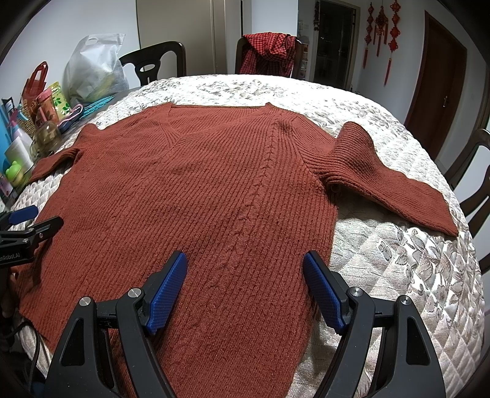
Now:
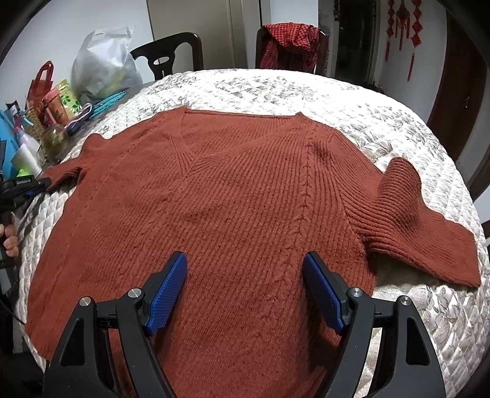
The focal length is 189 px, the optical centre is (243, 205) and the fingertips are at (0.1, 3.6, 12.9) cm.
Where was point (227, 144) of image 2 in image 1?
[207, 125]
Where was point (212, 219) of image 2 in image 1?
[194, 170]
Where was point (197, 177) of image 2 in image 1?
[182, 147]
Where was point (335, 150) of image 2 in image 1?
[296, 126]
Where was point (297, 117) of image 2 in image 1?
[266, 106]
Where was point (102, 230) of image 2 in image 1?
[98, 190]
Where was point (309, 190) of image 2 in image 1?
[273, 150]
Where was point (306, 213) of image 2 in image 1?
[270, 163]
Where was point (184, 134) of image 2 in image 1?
[171, 121]
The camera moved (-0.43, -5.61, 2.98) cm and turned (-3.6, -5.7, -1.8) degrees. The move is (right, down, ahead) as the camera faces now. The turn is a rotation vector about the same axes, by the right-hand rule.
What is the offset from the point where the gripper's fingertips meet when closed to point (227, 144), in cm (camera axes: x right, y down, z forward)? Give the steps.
In image 1: (207, 125)
Lens distortion: too large to triangulate
Depth by eye: about 21.0 cm
Right of the camera: about -1.9 cm
Down from the camera: about -7.2 cm
From the fingertips = (right, down, depth) - fingertips = (-1.9, -7.2, 21.0) - (0.1, 3.6, 12.9) = (-2.0, -10.8, 8.1) cm
Would the fingertips close on that exact spot? no
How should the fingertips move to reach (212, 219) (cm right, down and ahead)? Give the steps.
In image 1: (194, 170)
Lens distortion: small
Without the rotation = (194, 170) rotated by (3.6, 5.7, 1.8) degrees = (214, 157)
Shift in y = 157 - 219 = -62 px
Pixels from centre = 157 - 205 = -48 px
Depth = (focal length * move down - pixels from centre * move ahead) / shift = (189 * (-5.61) - (-48) * 2.98) / (-62) = (-1060.29 - (-143.04)) / (-62) = -917.25 / (-62) = 14.8 cm
Right of the camera = (x - centre x) * depth / focal length = (212 - 243) * 14.8 / 189 = -2.4 cm
Down from the camera = (y - centre y) * depth / focal length = (219 - 205) * 14.8 / 189 = 1.1 cm
From the fingertips = (right, down, depth) - fingertips = (-2.4, 1.1, 14.8) - (0.1, 3.6, 12.9) = (-2.5, -2.5, 1.9) cm
Would the fingertips close on that exact spot? no
